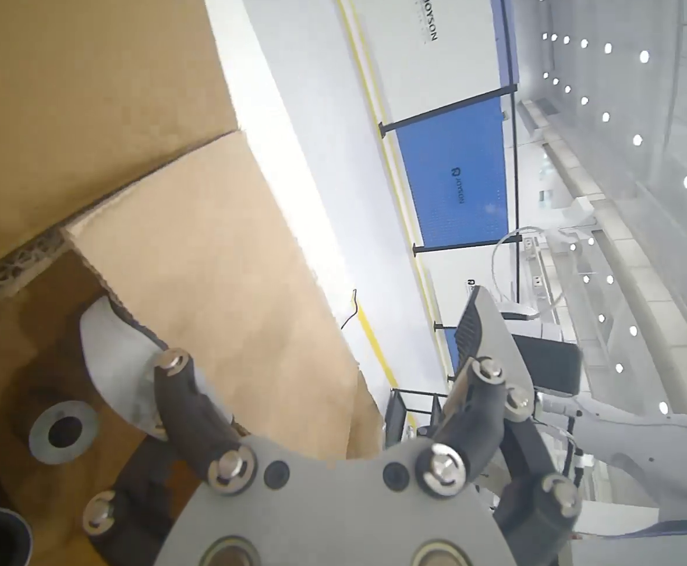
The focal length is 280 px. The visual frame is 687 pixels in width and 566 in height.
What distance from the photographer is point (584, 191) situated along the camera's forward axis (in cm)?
524.7

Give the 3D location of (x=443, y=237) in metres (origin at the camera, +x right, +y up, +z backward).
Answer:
(1.129, 0.510, -3.142)

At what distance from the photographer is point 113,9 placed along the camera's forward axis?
0.078m

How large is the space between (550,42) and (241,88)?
729.1cm

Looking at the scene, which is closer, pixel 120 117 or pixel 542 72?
pixel 120 117

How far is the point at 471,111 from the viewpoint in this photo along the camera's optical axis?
2212mm

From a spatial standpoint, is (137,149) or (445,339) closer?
(137,149)

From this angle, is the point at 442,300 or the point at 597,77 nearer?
the point at 442,300

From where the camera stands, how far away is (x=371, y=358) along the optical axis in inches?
92.61

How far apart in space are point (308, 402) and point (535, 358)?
15.2cm

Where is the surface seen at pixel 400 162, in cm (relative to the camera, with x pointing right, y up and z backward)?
(55.8, 118.3, -271.8)

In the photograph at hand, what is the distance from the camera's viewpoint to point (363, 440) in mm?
288

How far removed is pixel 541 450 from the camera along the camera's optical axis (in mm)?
76

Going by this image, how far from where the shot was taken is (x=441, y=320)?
400.3 cm

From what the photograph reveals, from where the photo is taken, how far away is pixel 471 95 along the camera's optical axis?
2.127 metres

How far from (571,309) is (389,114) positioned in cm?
536.4

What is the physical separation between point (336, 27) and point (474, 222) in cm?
211.5

